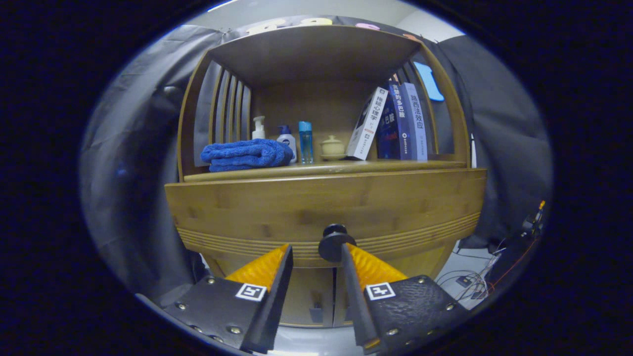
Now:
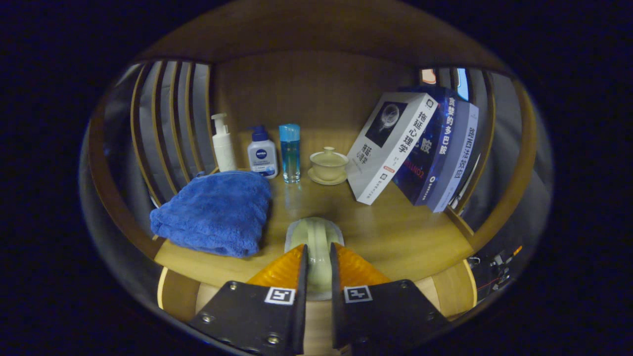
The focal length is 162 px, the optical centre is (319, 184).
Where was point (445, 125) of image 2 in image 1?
[396, 100]
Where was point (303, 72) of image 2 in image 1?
[311, 96]
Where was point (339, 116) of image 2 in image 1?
[337, 122]
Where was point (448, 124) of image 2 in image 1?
[398, 99]
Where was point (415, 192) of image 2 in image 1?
[397, 151]
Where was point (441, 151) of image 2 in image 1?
[400, 115]
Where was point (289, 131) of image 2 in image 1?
[304, 124]
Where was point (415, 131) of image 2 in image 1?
[378, 107]
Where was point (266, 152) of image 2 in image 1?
[289, 141]
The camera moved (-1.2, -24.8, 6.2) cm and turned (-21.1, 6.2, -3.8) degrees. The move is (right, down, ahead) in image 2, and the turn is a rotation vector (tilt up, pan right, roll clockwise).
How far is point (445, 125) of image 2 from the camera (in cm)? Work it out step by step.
Same point in image 1: (396, 100)
Lens distortion: too large to triangulate
Estimated depth ≈ 19.1 cm
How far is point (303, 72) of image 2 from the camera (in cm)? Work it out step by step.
Same point in image 1: (311, 96)
Lens distortion: too large to triangulate
Estimated depth ≈ 28.7 cm
